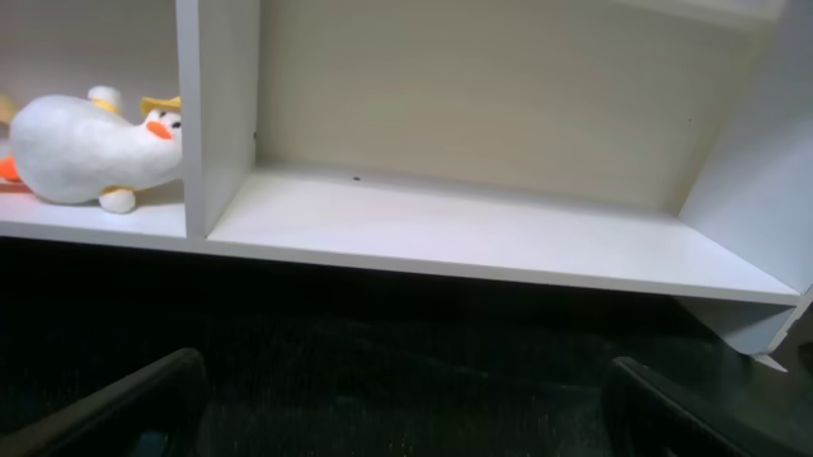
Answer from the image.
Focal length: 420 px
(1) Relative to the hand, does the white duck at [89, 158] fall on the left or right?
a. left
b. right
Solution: a
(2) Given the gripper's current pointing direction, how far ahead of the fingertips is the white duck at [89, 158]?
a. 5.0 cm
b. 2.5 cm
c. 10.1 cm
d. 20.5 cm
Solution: d
